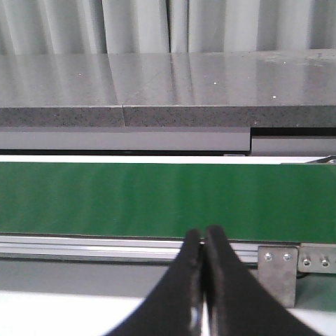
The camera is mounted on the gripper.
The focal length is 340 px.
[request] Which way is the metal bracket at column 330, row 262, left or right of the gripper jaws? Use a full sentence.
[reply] From the hand's current position, the metal bracket at column 330, row 262 is to the right.
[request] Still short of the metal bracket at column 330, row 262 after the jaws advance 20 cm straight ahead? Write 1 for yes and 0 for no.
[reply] 0
